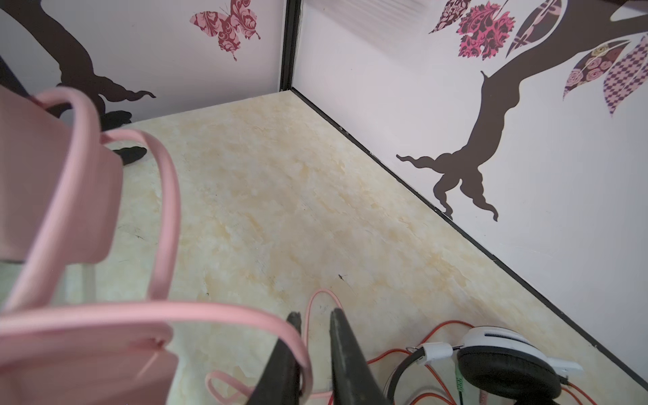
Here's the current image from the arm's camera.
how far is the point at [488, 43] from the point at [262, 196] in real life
0.488 metres
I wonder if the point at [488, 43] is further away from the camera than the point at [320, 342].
yep
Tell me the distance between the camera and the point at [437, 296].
0.398 metres
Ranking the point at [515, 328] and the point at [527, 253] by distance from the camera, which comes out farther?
the point at [527, 253]
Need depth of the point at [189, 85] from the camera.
0.619 metres
